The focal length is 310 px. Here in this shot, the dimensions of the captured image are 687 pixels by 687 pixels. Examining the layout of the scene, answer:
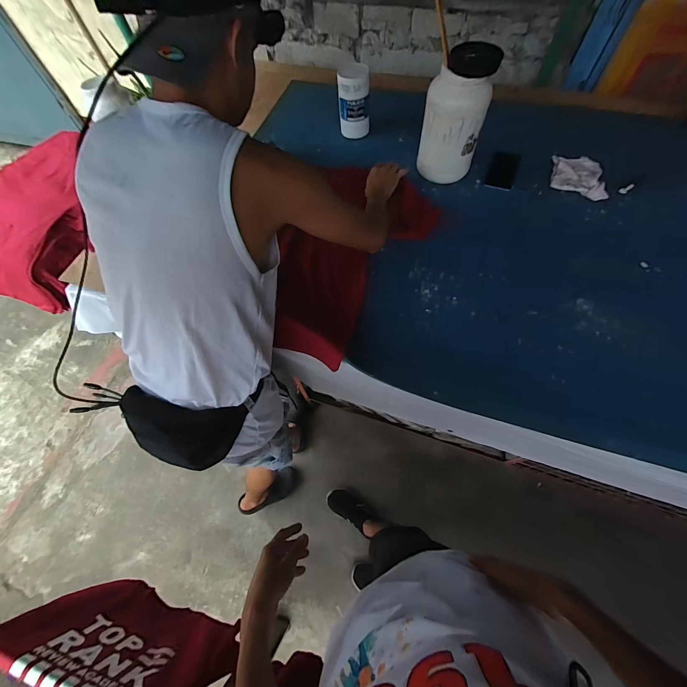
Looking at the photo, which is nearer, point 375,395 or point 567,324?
point 567,324

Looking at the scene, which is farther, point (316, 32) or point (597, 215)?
point (316, 32)

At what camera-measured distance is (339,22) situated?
1259 mm

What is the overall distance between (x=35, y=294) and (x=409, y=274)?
124.2 centimetres

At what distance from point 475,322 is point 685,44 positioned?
1278mm

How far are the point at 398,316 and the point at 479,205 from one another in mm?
442

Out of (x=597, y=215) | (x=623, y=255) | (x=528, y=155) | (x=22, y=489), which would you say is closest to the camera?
(x=623, y=255)

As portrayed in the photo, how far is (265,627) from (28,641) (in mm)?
650

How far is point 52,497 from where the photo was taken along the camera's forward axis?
56.82 inches

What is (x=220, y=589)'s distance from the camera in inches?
49.34

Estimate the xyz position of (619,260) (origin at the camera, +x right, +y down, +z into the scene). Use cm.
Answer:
(66.6, -20.0, 74.5)

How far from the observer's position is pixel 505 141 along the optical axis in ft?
3.049

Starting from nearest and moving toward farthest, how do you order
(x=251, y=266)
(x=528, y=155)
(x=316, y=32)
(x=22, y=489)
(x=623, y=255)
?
1. (x=251, y=266)
2. (x=623, y=255)
3. (x=528, y=155)
4. (x=316, y=32)
5. (x=22, y=489)

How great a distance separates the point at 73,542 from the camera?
135.2 cm

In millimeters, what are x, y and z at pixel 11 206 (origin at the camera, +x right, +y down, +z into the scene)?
(-1027, -423, 956)

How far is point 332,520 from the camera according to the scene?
4.396 ft

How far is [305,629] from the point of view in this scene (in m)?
1.162

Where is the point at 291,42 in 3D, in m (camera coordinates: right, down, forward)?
(-0.228, -1.332, 1.368)

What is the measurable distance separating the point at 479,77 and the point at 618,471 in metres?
1.280

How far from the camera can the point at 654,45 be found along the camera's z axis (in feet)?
3.390

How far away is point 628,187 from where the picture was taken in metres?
0.866

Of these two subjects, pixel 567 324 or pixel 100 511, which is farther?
pixel 100 511

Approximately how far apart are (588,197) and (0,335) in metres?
2.939
